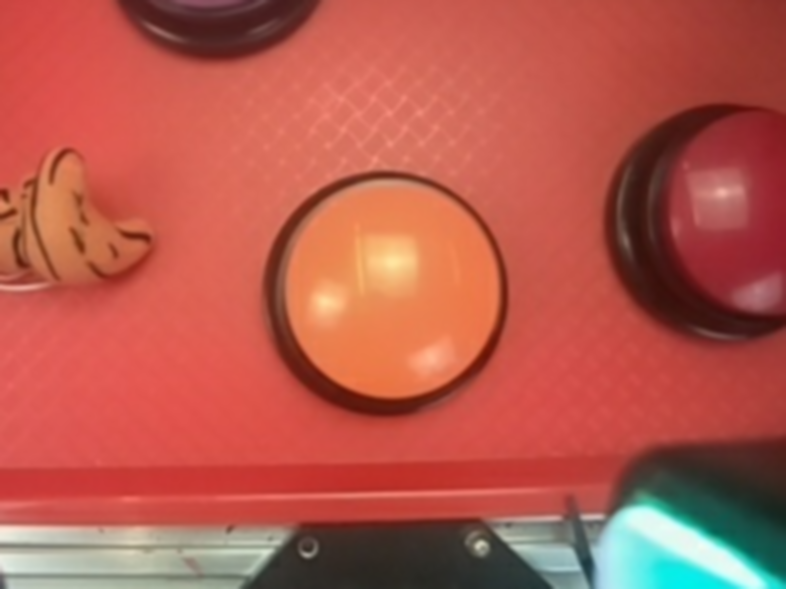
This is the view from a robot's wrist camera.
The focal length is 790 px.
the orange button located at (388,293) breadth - 8.2 cm
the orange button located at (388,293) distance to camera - 25.8 cm
